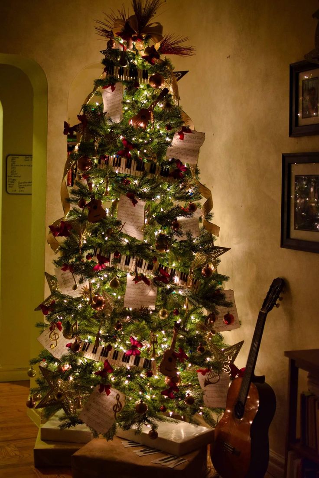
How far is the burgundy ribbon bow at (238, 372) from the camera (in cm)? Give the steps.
Endpoints: (229, 369), (245, 369)
Physical size ≈ 8.3 cm
Apparent size = 245 - 229 = 16 px
Focal length ≈ 560 px
Depth = focal length * physical size / apparent size = 560 * 8.3 / 16 = 290.5 cm
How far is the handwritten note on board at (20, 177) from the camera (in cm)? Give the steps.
Endpoints: (19, 154), (18, 195)
Physical size ≈ 33.8 cm
Apparent size = sqrt((19 - 18)^2 + (195 - 154)^2) = 41 px
Depth = focal length * physical size / apparent size = 560 * 33.8 / 41 = 461.7 cm
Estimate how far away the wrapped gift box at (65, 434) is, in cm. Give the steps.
Endpoints: (40, 428), (91, 432)
Physical size ≈ 28.2 cm
Apparent size = sqrt((91 - 40)^2 + (432 - 428)^2) = 51 px
Depth = focal length * physical size / apparent size = 560 * 28.2 / 51 = 309.6 cm
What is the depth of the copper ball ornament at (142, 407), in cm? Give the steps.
Endpoints: (136, 412), (146, 404)
Physical size ≈ 6.4 cm
Apparent size = sqrt((146 - 136)^2 + (412 - 404)^2) = 13 px
Depth = focal length * physical size / apparent size = 560 * 6.4 / 13 = 275.7 cm
